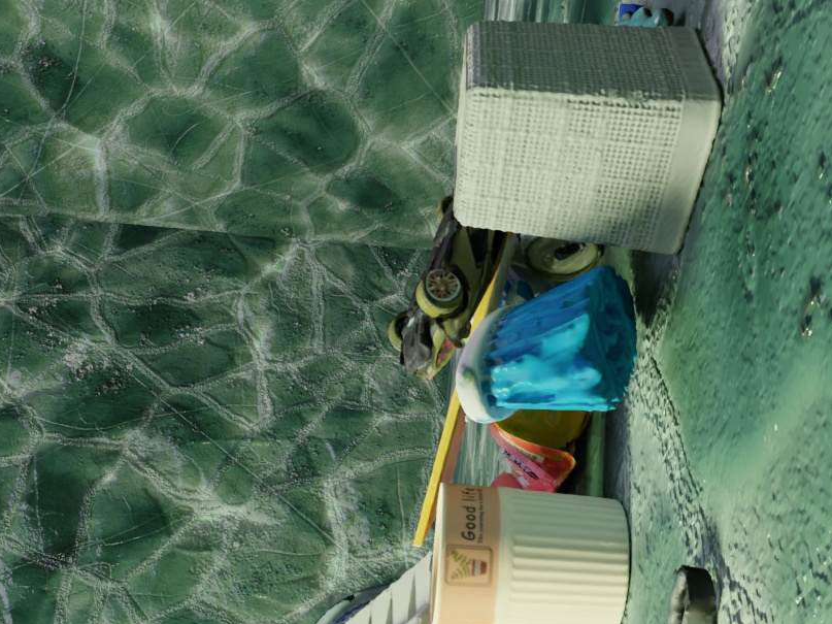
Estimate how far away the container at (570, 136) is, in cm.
47.2
